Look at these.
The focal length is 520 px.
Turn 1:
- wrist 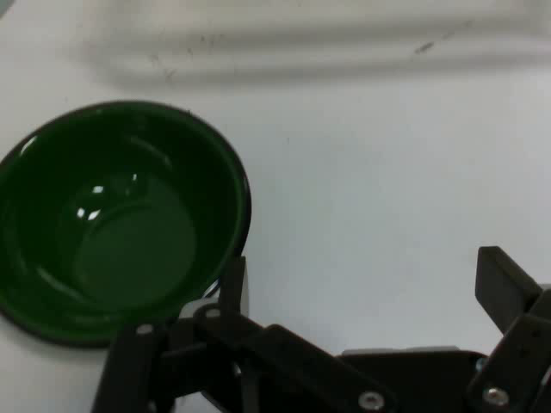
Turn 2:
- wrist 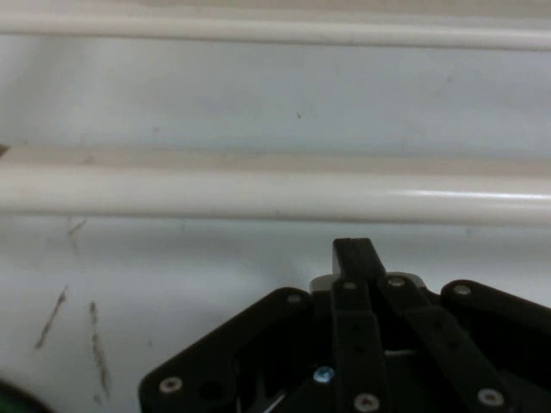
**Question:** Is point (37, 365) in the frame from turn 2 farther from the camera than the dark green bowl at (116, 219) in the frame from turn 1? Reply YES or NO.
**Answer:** NO

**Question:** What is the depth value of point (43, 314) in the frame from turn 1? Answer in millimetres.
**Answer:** 266 millimetres

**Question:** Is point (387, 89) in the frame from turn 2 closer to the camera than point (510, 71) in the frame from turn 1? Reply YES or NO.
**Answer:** YES

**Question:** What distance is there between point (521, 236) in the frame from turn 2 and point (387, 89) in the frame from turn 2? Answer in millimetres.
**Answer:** 103 millimetres

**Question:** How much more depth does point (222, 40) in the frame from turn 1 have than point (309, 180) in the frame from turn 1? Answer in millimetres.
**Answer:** 65 millimetres

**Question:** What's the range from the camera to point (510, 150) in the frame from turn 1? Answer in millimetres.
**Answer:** 357 millimetres

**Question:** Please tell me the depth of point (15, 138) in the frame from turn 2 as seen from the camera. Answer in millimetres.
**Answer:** 263 millimetres

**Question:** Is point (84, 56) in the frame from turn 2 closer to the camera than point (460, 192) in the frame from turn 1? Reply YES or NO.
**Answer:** YES

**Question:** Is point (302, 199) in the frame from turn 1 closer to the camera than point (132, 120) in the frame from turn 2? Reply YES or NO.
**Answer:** NO

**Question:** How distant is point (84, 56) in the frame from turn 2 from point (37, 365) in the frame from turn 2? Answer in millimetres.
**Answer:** 166 millimetres

